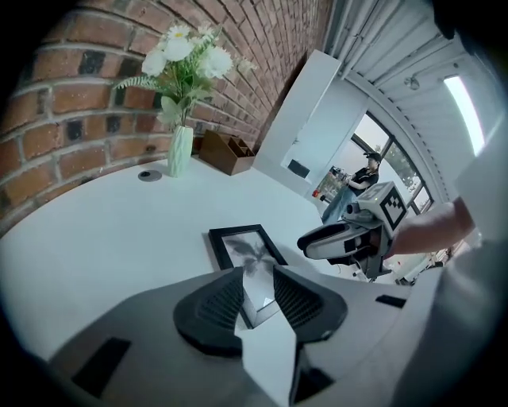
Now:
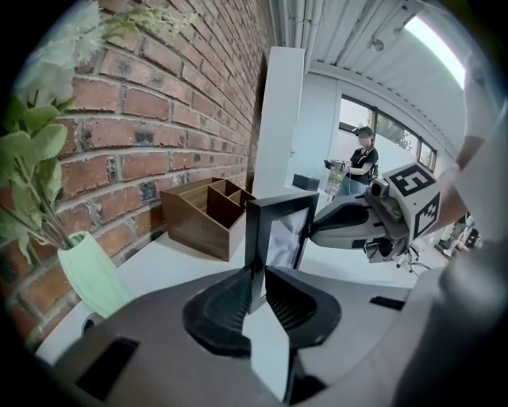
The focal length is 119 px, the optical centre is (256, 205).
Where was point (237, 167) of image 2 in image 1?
[249, 136]
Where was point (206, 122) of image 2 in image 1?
[241, 98]
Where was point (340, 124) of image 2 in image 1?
[354, 136]
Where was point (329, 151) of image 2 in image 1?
[334, 154]
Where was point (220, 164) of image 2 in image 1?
[238, 128]
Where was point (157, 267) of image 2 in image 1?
[192, 165]
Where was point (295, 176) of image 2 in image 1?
[292, 160]
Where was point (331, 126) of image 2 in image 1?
[345, 134]
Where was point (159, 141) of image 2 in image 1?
[214, 102]
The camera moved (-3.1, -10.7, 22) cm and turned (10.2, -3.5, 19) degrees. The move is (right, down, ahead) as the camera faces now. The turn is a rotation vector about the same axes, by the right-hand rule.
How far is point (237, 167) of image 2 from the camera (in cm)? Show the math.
Same point in image 1: (249, 136)
Lens distortion: too large to triangulate
Estimated depth ≈ 70.3 cm
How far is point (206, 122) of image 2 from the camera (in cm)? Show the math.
Same point in image 1: (241, 98)
Lens distortion: too large to triangulate
Estimated depth ≈ 33.0 cm
